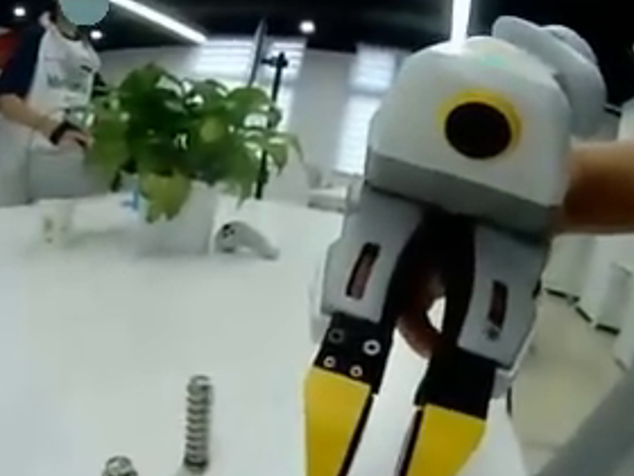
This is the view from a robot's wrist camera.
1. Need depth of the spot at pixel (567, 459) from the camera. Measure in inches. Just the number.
10.7
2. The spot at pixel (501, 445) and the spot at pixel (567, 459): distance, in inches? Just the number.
2.5
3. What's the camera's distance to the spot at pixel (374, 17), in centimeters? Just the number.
448.5
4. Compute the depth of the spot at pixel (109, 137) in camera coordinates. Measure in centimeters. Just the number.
76.2
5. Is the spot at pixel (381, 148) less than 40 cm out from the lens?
yep
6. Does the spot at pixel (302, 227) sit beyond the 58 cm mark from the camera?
yep
